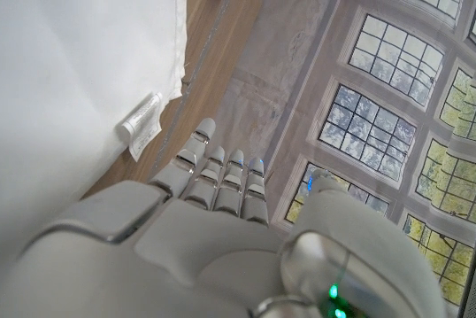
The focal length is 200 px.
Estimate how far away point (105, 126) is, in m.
0.156
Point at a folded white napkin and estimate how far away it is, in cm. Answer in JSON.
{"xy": [42, 97], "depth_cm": 10.5}
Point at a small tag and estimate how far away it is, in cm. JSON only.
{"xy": [142, 124], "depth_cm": 19.0}
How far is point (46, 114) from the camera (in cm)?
11.0
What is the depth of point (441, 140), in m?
0.593
